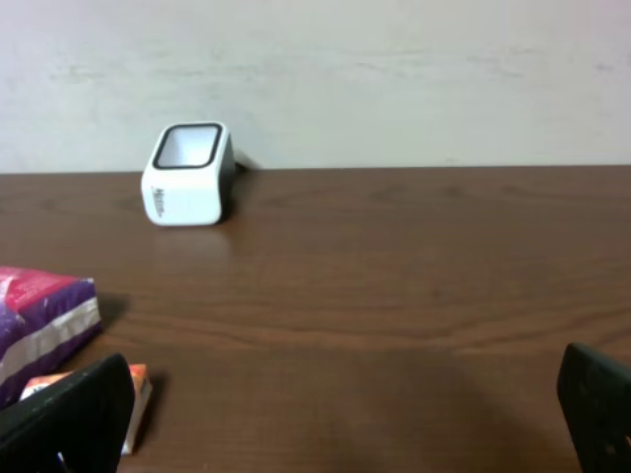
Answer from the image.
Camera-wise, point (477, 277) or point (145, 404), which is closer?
Point (145, 404).
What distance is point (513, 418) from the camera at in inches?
Around 10.1 inches.
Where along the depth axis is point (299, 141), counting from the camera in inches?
Around 23.3 inches.
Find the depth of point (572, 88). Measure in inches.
Around 20.0 inches.
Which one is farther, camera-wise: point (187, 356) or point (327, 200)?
Point (327, 200).
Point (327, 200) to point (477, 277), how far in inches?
Around 8.4 inches.
